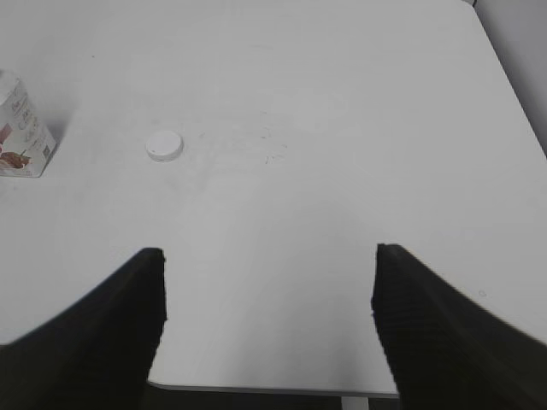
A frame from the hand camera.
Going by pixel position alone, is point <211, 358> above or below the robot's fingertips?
Below
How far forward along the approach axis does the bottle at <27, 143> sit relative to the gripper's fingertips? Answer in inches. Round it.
12
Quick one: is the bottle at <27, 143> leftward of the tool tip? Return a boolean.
True
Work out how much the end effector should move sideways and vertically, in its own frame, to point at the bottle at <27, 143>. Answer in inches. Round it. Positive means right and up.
-9, -2
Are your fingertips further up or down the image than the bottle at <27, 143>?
Down
